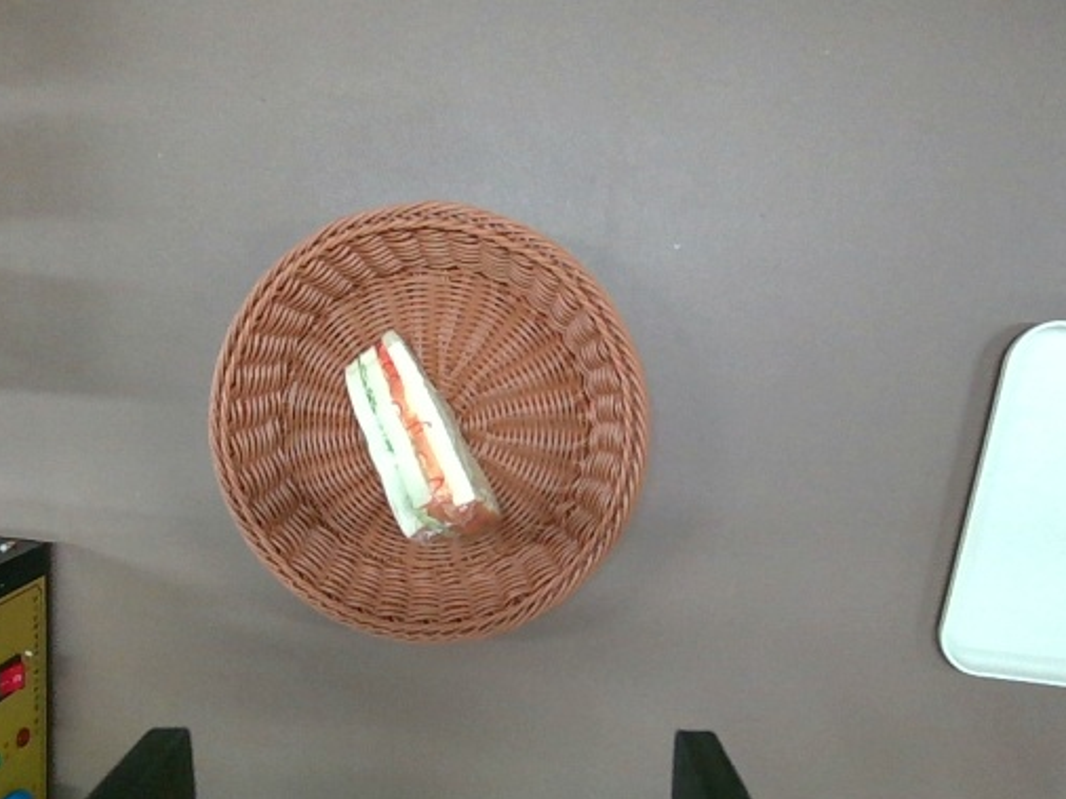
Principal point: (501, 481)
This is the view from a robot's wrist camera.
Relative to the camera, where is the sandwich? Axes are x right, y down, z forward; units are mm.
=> -38, 5, 482
